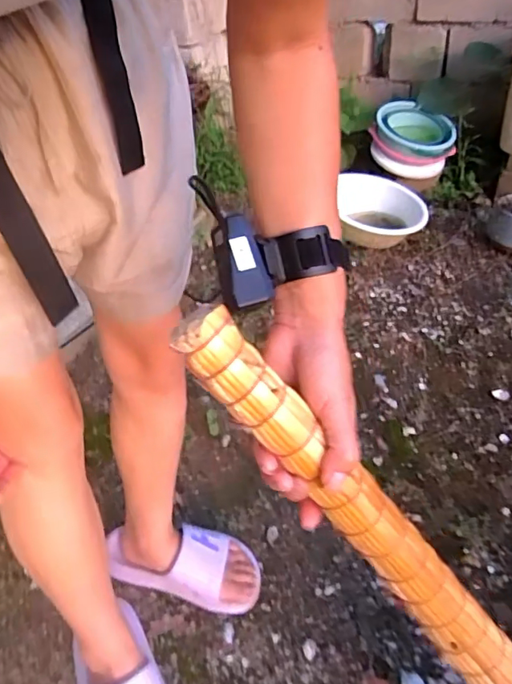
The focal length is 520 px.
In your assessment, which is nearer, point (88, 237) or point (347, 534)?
point (347, 534)

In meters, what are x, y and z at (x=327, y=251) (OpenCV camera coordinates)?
(0.053, -0.068, 0.381)

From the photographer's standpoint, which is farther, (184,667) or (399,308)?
(399,308)

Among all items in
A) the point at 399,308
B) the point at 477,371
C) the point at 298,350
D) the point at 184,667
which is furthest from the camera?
the point at 399,308

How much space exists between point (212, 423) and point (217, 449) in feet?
0.19

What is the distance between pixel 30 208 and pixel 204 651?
70.2cm

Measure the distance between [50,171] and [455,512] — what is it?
891 millimetres

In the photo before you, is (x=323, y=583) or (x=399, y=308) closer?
(x=323, y=583)

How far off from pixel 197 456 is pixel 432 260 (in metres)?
0.95

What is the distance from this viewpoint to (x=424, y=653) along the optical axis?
83.1 cm

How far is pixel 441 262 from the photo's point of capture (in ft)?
5.10

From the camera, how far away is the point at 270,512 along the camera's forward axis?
99.6 cm

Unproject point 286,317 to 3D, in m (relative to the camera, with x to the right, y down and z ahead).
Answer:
(0.023, -0.020, 0.393)

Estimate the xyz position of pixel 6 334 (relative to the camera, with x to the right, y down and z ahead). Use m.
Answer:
(-0.235, -0.009, 0.492)

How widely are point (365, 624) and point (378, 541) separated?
550 mm

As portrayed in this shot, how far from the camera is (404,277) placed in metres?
1.52

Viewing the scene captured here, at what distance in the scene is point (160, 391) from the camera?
0.64 meters

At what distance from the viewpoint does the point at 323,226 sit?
37.8 centimetres

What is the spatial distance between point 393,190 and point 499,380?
2.586 feet

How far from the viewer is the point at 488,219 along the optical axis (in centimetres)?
170.5

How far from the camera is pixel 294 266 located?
0.38 metres

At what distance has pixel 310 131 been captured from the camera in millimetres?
371

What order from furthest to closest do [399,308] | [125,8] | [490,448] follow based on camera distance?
1. [399,308]
2. [490,448]
3. [125,8]
